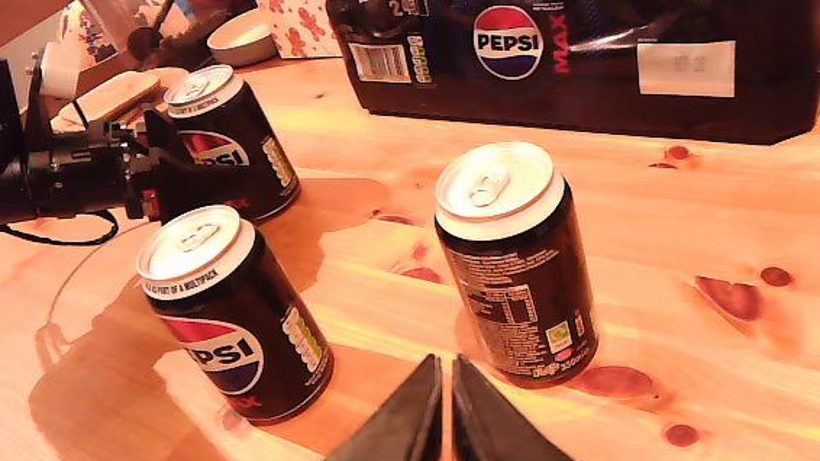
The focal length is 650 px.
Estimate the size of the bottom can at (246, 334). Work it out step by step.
True span ≈ 12.3 cm
Edges: (175, 220), (295, 413)
Span in the image = √((295 - 175)² + (413 - 220)²) = 227 px
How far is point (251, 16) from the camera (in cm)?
85.8
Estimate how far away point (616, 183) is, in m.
0.440
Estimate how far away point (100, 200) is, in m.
0.459
